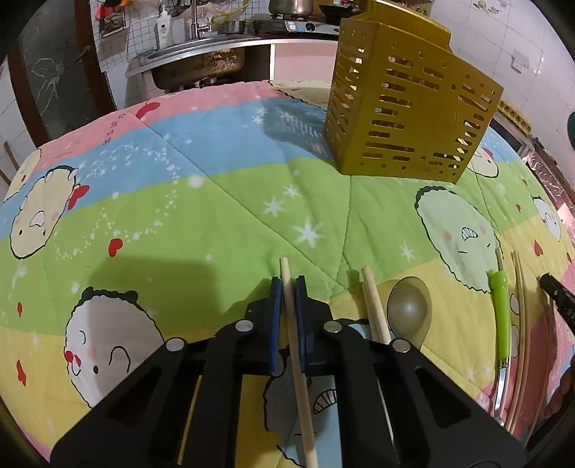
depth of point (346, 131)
0.160 m

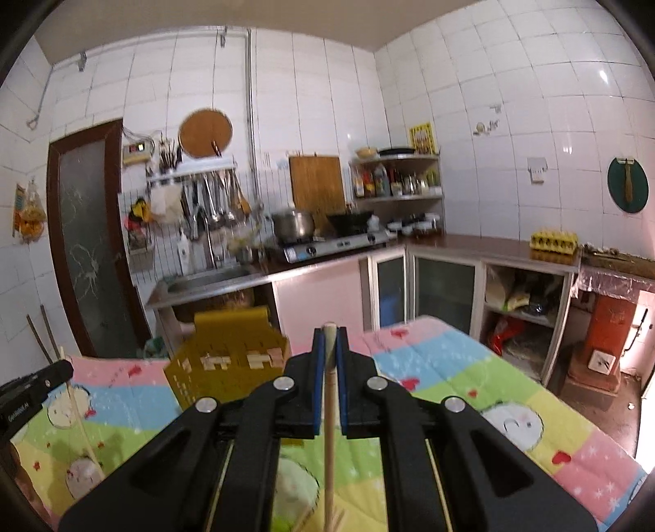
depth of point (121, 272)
1.213 m

